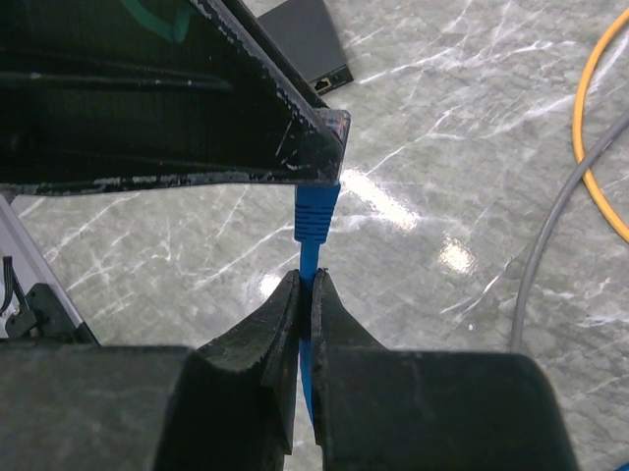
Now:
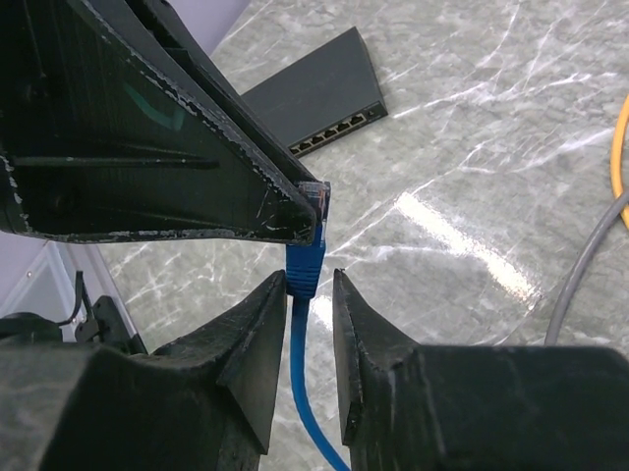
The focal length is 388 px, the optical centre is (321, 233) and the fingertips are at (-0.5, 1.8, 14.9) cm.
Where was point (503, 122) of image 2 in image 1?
[471, 88]
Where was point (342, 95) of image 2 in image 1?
[305, 58]
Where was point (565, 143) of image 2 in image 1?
[530, 109]
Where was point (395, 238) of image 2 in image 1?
[366, 207]
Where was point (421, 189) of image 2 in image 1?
[391, 157]
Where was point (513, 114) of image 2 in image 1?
[480, 80]
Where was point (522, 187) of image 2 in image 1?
[491, 153]
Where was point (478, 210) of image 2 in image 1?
[448, 176]
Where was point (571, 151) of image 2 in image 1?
[536, 117]
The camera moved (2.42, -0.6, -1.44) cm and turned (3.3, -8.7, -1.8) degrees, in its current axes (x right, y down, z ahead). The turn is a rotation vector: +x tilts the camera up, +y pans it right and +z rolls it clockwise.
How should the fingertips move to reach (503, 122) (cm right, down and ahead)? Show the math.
Same point in image 1: (471, 88)
Lens distortion: small
Without the rotation = (471, 88) rotated by (-3.3, 8.7, 1.8) degrees = (544, 109)
Parallax in x = 544 - 503 = 41 px
Pixels from centre = 544 - 321 = 223 px
Depth = (focal length * move right - pixels from centre * move ahead) / parallax = (388 * 2.42 - 223 * (-1.44)) / 41 = (938.96 - (-321.12)) / 41 = 1260.08 / 41 = 30.7 cm
Right of the camera: about 14.5 cm
Down from the camera: about -8.9 cm
From the fingertips = (right, down, depth) - fingertips = (14.5, -8.9, 30.7) - (-0.5, 1.8, 14.9) = (15.0, -10.7, 15.8) cm
Between the fingers? no
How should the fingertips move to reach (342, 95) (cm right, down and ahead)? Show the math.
Same point in image 1: (305, 58)
Lens distortion: small
Without the rotation = (305, 58) rotated by (-3.3, 8.7, 1.8) degrees = (369, 84)
Parallax in x = 369 - 342 = 27 px
Pixels from centre = 369 - 321 = 48 px
Depth = (focal length * move right - pixels from centre * move ahead) / parallax = (388 * 2.42 - 48 * (-1.44)) / 27 = (938.96 - (-69.12)) / 27 = 1008.08 / 27 = 37.3 cm
Right of the camera = (x - centre x) * depth / focal length = (342 - 321) * 37.3 / 388 = 2.0 cm
Down from the camera = (y - centre y) * depth / focal length = (95 - 233) * 37.3 / 388 = -13.3 cm
From the fingertips = (right, down, depth) - fingertips = (2.0, -13.3, 37.3) - (-0.5, 1.8, 14.9) = (2.5, -15.1, 22.4) cm
Between the fingers? no
